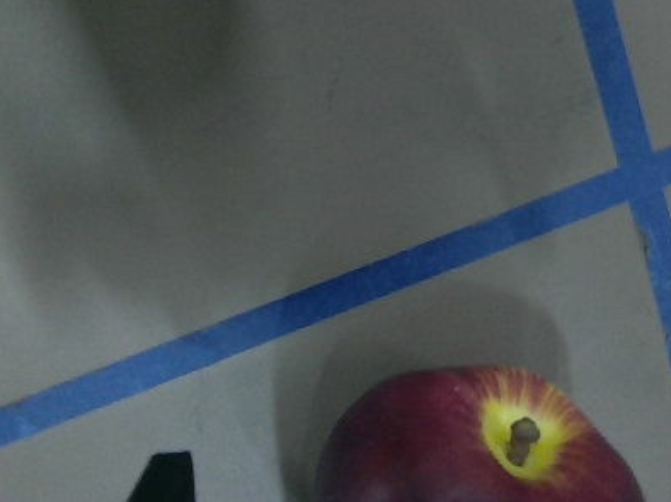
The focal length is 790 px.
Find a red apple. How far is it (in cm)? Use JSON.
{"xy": [464, 477], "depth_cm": 16.2}
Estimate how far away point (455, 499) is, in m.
0.160
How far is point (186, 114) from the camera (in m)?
0.186
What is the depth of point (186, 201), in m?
0.190
